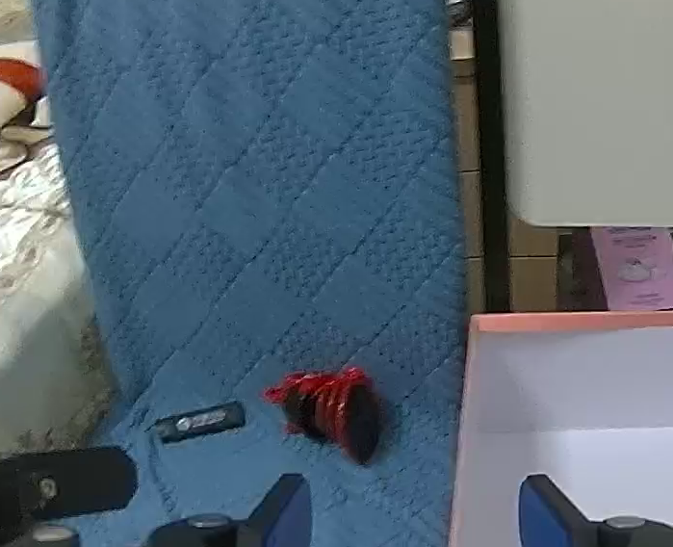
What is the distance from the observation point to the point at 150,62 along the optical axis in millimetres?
540

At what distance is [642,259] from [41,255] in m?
0.902

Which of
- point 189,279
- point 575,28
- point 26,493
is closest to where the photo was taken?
point 26,493

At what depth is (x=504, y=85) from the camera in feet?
1.570

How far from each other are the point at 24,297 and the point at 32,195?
0.155 metres

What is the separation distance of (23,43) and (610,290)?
1130mm

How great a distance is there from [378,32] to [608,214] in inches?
8.40

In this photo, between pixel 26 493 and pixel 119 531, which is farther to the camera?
pixel 119 531

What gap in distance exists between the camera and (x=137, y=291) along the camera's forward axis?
0.639 m

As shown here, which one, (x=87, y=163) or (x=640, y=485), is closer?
(x=640, y=485)

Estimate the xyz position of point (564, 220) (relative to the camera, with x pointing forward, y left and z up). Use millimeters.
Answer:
(508, -168, 41)

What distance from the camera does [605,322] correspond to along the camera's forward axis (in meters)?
0.514

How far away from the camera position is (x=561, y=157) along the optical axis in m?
0.488

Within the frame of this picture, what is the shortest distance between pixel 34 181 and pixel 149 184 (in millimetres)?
311

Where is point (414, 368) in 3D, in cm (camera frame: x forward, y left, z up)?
(59.5, -6.6, -8.0)

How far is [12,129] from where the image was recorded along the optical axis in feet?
2.940

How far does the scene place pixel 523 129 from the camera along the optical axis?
1.600ft

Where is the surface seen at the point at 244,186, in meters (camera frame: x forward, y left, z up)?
(0.567, 0.075, 0.070)

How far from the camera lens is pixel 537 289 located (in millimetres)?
936

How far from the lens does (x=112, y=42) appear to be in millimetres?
542

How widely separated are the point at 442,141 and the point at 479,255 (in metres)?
0.098

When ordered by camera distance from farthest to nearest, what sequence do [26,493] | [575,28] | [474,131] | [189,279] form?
[189,279]
[474,131]
[575,28]
[26,493]

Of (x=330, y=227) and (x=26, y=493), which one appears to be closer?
(x=26, y=493)
